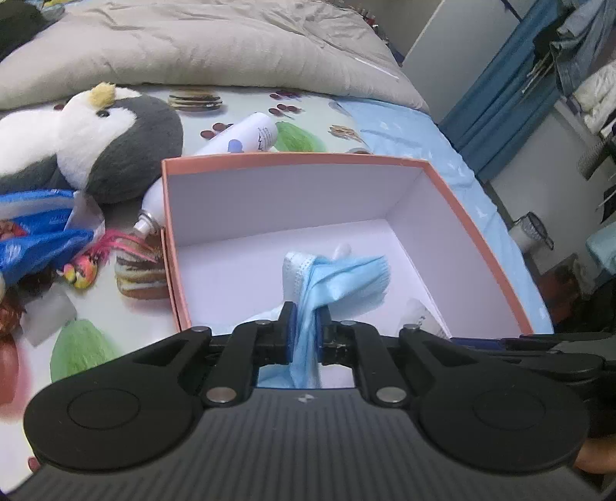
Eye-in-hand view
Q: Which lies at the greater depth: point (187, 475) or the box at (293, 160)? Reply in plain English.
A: The box at (293, 160).
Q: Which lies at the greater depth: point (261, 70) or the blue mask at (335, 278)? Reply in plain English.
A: Point (261, 70).
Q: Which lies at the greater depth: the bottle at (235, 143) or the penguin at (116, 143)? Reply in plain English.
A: The bottle.
